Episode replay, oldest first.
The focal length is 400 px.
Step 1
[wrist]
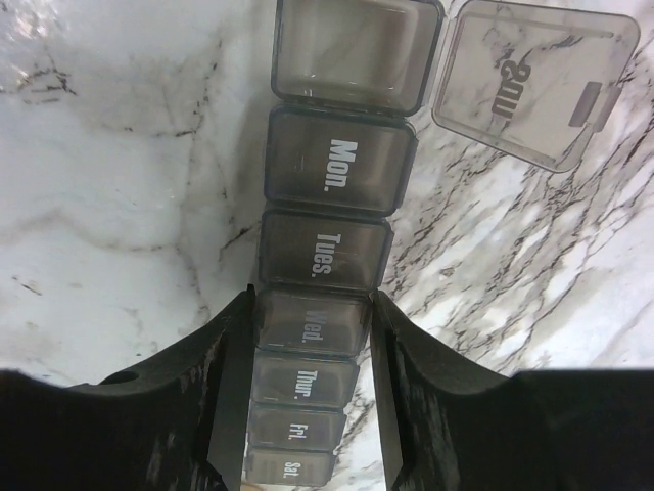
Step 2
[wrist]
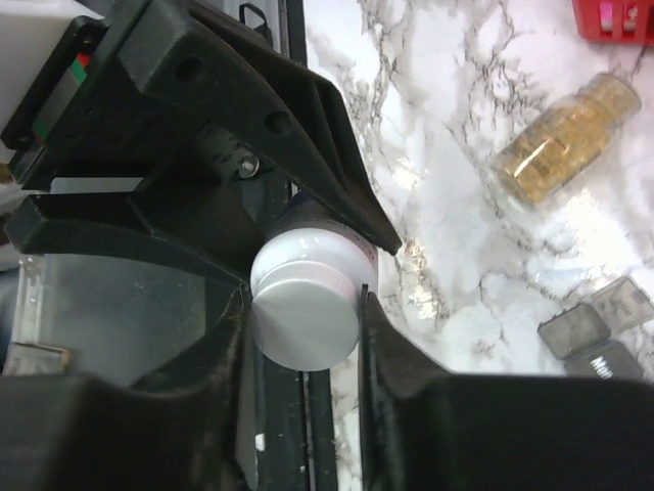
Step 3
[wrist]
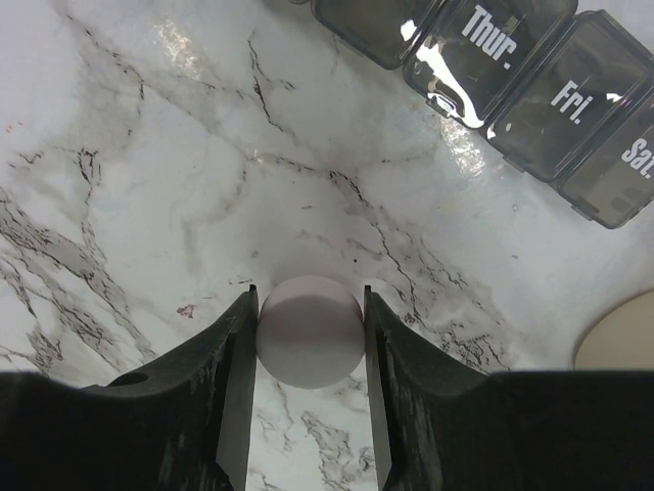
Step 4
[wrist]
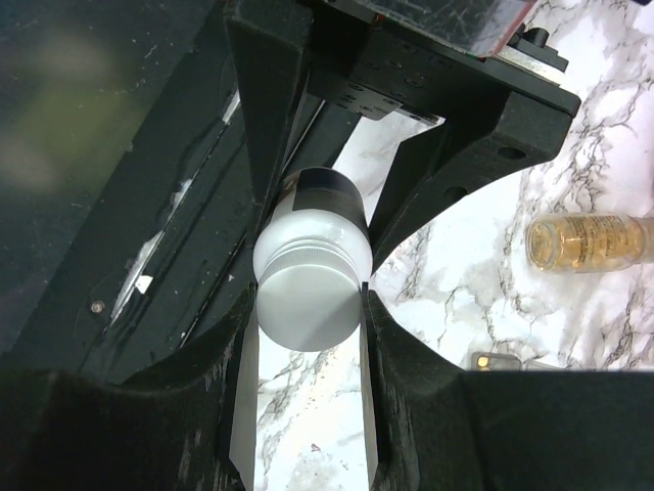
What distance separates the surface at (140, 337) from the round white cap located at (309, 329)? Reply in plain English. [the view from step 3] About 9.2 cm.
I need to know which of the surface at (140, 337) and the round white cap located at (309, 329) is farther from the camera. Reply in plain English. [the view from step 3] The farther one is the surface at (140, 337).
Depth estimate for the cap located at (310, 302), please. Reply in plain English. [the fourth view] Looks like 14.0 cm.
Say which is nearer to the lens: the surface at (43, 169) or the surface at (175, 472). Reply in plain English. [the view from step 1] The surface at (175, 472), it seems.
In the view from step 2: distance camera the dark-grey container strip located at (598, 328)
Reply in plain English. Looks like 28.2 cm.
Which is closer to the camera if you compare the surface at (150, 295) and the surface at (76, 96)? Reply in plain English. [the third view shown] The surface at (76, 96) is closer to the camera.
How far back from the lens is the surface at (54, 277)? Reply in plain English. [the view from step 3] Somewhere near 16.7 cm.
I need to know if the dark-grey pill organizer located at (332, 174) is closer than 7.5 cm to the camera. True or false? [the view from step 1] False.
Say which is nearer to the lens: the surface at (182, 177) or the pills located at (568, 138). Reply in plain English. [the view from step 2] The surface at (182, 177) sits closer.
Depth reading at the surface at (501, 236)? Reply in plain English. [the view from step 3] Maybe 15.2 cm.
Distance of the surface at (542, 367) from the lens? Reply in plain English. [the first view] 22.9 cm or so.
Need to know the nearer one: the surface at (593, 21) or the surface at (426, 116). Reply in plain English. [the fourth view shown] It looks like the surface at (426, 116) is nearer.
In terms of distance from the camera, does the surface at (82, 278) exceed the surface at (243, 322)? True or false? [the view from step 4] True.
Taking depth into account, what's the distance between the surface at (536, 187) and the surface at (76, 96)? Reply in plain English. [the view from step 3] About 16.1 cm, straight-line.
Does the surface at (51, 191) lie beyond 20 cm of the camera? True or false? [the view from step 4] True.
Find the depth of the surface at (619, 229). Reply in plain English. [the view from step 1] I'd estimate 17.9 cm.
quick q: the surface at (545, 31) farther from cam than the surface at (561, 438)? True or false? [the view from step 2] True.
